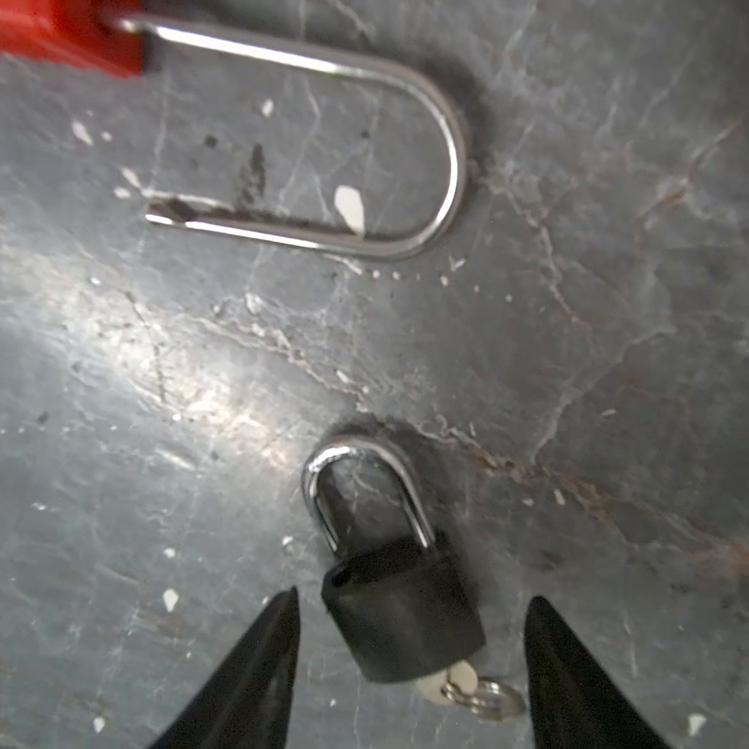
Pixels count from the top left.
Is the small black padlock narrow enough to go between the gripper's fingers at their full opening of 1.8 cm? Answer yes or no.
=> No.
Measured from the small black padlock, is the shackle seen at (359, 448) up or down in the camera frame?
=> up
